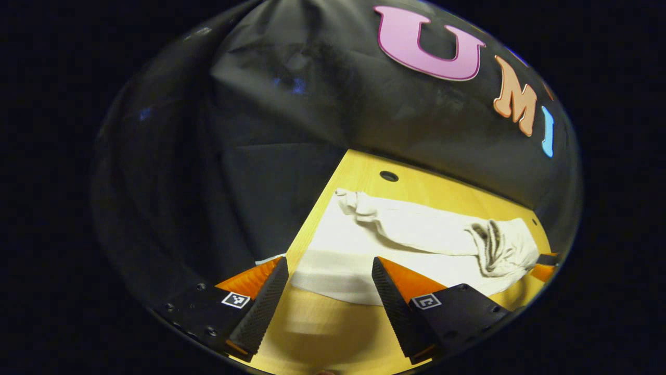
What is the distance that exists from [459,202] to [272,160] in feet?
1.894

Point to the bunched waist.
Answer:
(494, 247)

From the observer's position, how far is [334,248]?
9.32 inches

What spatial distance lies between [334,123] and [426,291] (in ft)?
1.586

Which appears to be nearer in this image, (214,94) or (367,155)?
(214,94)

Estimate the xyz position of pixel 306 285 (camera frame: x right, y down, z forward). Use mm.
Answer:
(-35, 140, 179)

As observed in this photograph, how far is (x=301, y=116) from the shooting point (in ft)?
1.381

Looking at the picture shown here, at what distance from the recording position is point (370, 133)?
0.462 m

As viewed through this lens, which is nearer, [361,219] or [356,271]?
[356,271]

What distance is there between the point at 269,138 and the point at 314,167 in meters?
0.180

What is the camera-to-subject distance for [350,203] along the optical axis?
304 mm

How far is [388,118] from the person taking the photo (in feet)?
1.330

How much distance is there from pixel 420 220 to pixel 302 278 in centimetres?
25.0

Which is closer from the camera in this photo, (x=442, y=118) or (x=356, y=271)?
(x=356, y=271)

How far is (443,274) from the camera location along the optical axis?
193 millimetres

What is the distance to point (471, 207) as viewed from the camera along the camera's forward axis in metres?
0.368

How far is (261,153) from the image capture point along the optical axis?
1.505 feet

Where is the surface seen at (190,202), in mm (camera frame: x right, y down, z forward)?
(-367, 37, 309)

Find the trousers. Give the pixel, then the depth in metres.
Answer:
[411, 245], 0.237 metres

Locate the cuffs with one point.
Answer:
[350,200]
